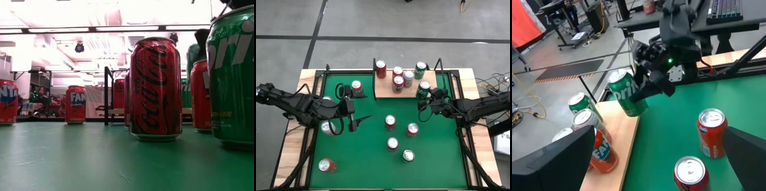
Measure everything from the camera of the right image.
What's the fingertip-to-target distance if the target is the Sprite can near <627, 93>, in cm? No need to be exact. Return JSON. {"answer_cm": 33}
